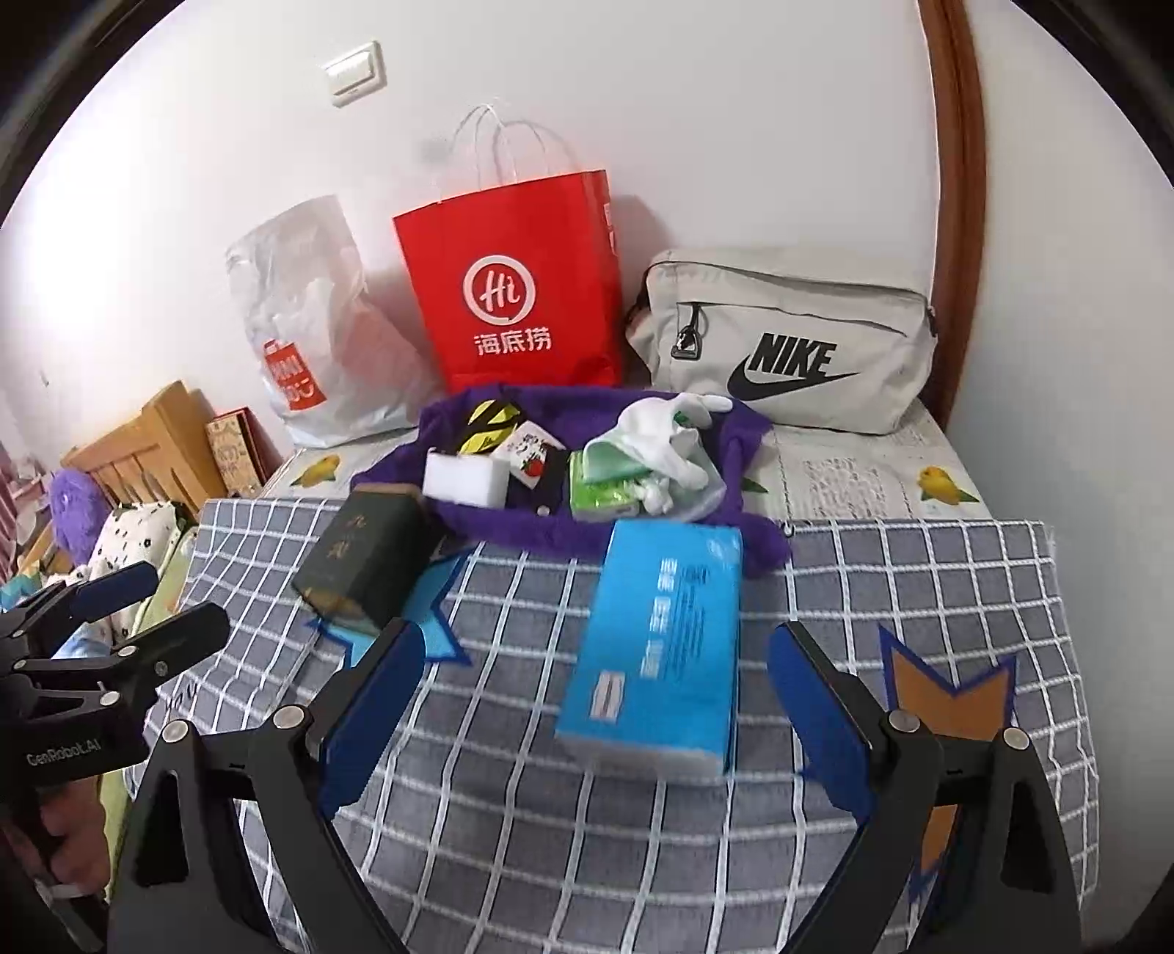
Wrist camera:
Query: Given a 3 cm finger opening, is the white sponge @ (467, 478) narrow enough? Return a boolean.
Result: False
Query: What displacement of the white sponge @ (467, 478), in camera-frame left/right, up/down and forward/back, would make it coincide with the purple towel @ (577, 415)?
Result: Right by 9.2 cm, up by 7.7 cm and forward by 12.2 cm.
